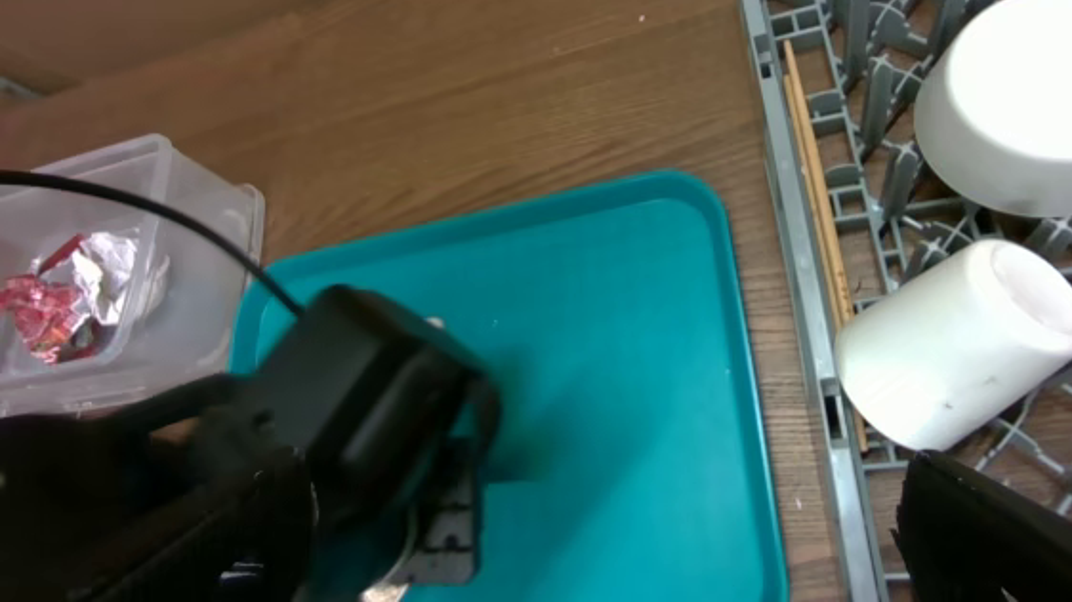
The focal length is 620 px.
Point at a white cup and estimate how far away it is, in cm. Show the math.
Location: (956, 345)
Endpoints: (858, 412), (1060, 274)
Apparent size = sqrt((1060 - 858)^2 + (412 - 274)^2) = 245 px
Real size: about 10.1 cm
Depth = focal length * real size / apparent size = 620 * 10.1 / 245 = 25.6 cm
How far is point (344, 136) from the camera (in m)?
0.566
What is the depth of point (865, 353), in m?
0.281
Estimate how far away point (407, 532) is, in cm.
27.2
